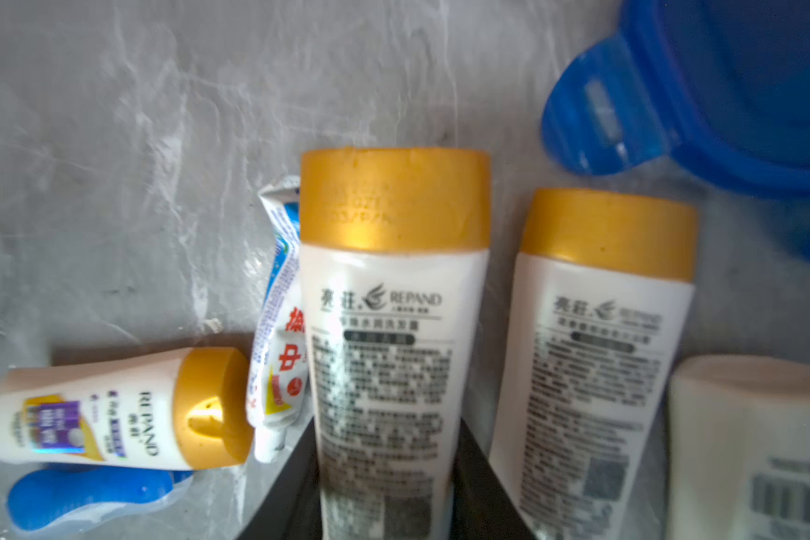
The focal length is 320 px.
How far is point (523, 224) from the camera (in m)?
0.105
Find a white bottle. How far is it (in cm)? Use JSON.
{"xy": [396, 318], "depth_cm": 6.2}
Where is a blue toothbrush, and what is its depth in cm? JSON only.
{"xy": [88, 498], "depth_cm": 14.2}
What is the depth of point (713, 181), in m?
0.084
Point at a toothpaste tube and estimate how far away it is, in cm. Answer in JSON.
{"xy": [278, 342], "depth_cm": 10.9}
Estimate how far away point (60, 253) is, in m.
0.149
